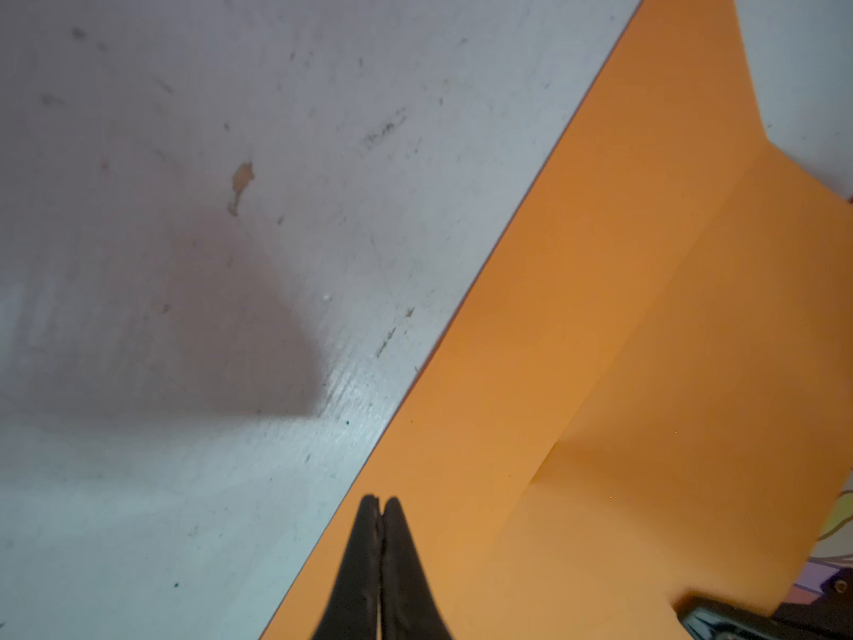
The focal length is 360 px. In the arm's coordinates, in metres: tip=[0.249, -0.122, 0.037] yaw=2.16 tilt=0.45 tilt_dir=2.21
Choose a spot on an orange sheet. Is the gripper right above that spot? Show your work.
Orange sheet: pixel (674, 308)
Where the gripper would land: (340, 446)
Error right in the image ~ 0.158 m
Error up in the image ~ 0.019 m
Image right, in the arm's axes = (cos(yaw), sin(yaw)) = (cos(2.16), sin(2.16)) = (-0.556, 0.831)
Image up, in the arm's axes = (-sin(yaw), cos(yaw)) = (-0.831, -0.556)
Move = error right * image right + error up * image up = 0.158 * (-0.556, 0.831) + 0.019 * (-0.831, -0.556) = (-0.104, 0.121) m
Goal = tip + move = (0.249, -0.122) + (-0.104, 0.121) = (0.145, -0.001) m
Length of the move = sqrt((-0.104)**2 + 0.121**2) = 0.160 m
Lined up (within 0.02 m)? 0.160 >= 0.02, so no
